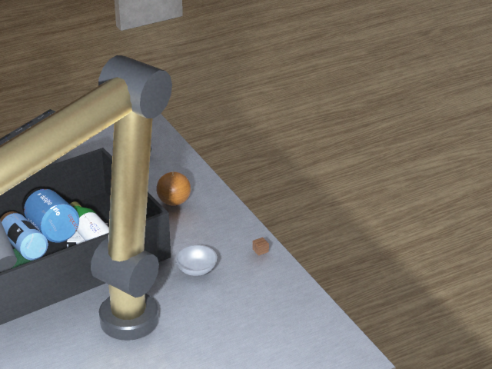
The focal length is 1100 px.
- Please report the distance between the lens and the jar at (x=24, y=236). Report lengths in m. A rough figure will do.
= 2.3
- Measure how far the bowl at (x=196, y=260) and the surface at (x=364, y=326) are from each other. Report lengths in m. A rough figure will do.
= 1.2
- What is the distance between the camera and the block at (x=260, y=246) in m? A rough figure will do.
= 2.4
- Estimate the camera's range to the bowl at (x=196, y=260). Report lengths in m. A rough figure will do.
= 2.4
